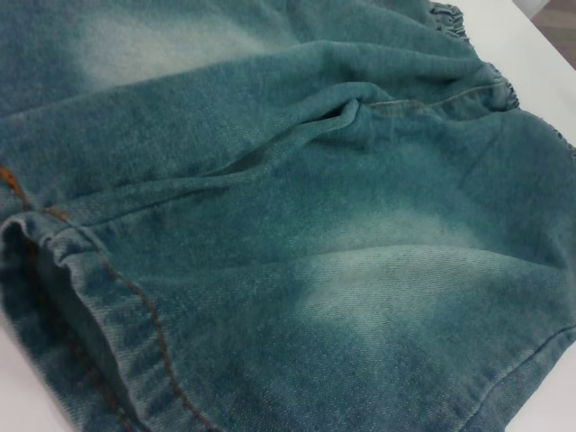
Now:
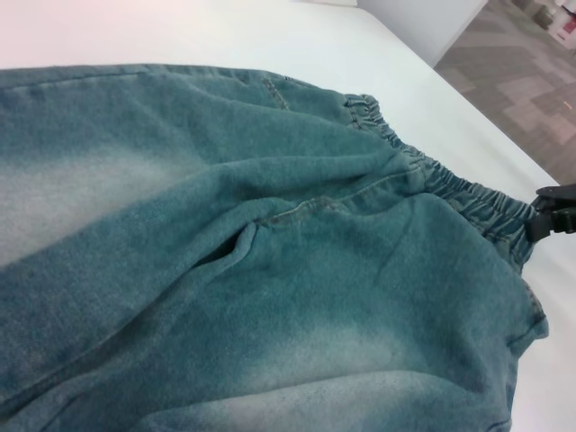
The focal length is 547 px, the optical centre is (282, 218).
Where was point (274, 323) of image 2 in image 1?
[363, 197]
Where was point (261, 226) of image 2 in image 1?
[363, 104]
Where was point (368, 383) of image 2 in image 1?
[450, 262]
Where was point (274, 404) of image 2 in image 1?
[364, 257]
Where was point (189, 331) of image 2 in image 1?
[289, 183]
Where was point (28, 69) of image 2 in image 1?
out of view
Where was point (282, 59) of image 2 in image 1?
out of view
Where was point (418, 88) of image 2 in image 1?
[512, 31]
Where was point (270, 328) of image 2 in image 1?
[360, 200]
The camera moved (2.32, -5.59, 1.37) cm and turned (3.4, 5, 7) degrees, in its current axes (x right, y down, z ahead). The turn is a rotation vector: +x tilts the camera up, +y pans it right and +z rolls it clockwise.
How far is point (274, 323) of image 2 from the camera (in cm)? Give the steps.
Match in image 1: (363, 197)
Lens distortion: small
Without the rotation = (363, 197) rotated by (-3.4, -5, -7) degrees = (314, 223)
Disparity in y = 223 − 323 = -100 px
Pixels from centre = 223 − 218 = 5 px
Depth = (focal length × move down − pixels from centre × move ahead) ÷ disparity = (547 × (-5.59) − 5 × 1.37) ÷ (-100) = (-3057.73 − 6.85) ÷ (-100) = -3064.58 ÷ (-100) = 30.6 cm
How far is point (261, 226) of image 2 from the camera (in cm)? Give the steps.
Match in image 1: (363, 104)
Lens distortion: small
Without the rotation = (363, 104) rotated by (-3.4, -5, -7) degrees = (302, 132)
Disparity in y = 132 − 226 = -94 px
Pixels from centre = 132 − 218 = -86 px
Depth = (focal length × move down − pixels from centre × move ahead) ÷ disparity = (547 × (-5.59) − (-86) × 1.37) ÷ (-94) = (-3057.73 − (-117.82)) ÷ (-94) = -2939.91 ÷ (-94) = 31.3 cm
